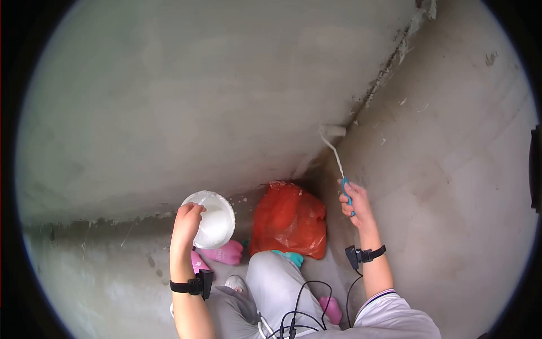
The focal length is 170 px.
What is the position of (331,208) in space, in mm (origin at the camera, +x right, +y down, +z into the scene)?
(260, 199, 839)

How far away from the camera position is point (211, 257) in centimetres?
69.9

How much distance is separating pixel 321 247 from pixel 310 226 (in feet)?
0.440

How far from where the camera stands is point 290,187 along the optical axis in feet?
2.793

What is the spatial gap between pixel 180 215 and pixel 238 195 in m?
0.592

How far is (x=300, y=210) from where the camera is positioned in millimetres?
837

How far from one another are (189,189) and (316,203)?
61.1 cm

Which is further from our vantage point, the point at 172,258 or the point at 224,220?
the point at 224,220

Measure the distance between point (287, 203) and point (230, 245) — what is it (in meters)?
0.342

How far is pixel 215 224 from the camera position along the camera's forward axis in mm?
597

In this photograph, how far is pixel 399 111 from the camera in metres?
0.361

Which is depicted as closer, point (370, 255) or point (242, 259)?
point (370, 255)

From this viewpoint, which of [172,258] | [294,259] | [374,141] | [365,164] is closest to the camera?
[172,258]

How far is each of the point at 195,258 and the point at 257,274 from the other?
14.83 inches

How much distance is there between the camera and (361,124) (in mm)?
525

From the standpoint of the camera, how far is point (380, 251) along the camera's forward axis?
0.366 meters

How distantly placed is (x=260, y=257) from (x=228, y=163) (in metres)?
0.366

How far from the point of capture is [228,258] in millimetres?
697

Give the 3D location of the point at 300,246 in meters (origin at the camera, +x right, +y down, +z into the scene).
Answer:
(0.099, 0.375, 0.789)

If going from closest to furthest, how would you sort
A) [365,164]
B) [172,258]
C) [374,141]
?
[172,258] < [374,141] < [365,164]

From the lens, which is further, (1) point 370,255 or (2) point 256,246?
(2) point 256,246

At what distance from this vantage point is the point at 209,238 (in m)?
0.525

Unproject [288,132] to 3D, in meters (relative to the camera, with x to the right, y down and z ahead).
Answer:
(0.025, -0.116, 0.532)
